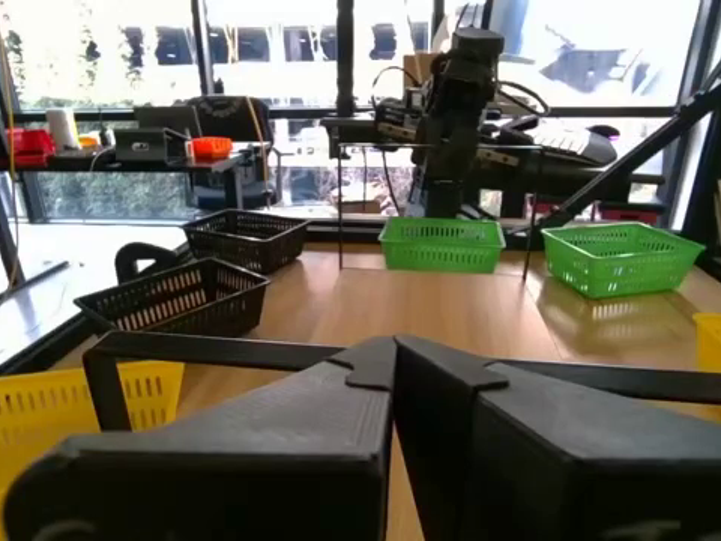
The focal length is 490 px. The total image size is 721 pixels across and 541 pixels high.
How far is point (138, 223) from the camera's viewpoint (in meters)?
3.287

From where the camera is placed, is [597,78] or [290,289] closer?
[290,289]

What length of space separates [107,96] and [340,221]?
9.014ft

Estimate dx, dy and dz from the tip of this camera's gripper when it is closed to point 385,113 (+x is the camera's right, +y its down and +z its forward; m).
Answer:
(0.021, -0.202, 0.456)

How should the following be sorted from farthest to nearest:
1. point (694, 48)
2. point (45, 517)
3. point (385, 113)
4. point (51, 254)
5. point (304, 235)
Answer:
1. point (51, 254)
2. point (694, 48)
3. point (304, 235)
4. point (385, 113)
5. point (45, 517)

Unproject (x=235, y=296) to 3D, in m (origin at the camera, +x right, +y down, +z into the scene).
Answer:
(-0.129, 0.027, 0.496)

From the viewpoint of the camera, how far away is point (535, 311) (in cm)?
57.4

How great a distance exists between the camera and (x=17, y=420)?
33.6 centimetres

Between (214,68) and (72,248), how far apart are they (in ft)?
5.136

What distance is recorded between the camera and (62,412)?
1.135 ft

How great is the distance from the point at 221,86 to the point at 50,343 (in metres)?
2.753

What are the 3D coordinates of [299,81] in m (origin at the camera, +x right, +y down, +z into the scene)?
(-0.361, -1.108, 2.852)

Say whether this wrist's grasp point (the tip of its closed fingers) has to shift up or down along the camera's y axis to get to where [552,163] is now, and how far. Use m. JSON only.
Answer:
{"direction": "up", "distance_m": 0.162}

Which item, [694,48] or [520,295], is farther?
[694,48]

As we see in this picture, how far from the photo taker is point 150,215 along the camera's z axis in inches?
128.76

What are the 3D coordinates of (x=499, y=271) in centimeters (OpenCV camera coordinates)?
(19.8, 0.1, 70.1)

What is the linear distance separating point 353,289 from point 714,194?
0.566 metres

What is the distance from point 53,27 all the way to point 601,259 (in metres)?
3.349

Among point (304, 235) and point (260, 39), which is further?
point (260, 39)

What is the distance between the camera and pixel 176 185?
3.190 metres

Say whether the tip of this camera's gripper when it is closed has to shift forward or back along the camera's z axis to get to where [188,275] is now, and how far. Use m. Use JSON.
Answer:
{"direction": "forward", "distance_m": 0.452}

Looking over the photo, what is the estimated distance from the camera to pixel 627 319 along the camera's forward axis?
22.46 inches

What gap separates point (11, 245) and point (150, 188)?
0.880 m

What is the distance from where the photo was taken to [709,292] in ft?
2.172

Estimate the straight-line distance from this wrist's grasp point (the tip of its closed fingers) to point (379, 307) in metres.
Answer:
0.467

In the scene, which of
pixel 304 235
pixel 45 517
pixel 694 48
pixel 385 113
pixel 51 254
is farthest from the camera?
pixel 51 254

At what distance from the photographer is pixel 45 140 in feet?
7.270
